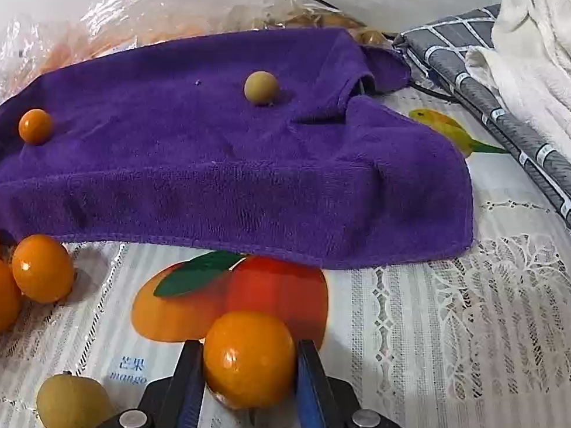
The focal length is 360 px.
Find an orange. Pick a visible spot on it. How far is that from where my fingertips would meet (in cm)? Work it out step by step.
Where the fingertips would meet: at (252, 359), depth ≈ 12.9 cm
Orange: at (249, 359), depth ≈ 10.0 cm
Ahead = object depth − fingertip depth = 10.0 − 12.9 = -2.9 cm
Right of the fingertips ≈ -0.1 cm
Down from the fingertips ≈ -0.8 cm
Distance = √(ahead² + right² + down²) = √((-2.9)² + (-0.1)² + (-0.8)²) = 3.0 cm
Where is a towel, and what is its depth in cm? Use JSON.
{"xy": [183, 172], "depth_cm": 14.6}
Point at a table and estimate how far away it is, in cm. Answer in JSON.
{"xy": [446, 330], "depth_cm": 12.2}
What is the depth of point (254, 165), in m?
0.140
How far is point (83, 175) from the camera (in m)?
0.159
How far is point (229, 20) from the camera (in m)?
0.308
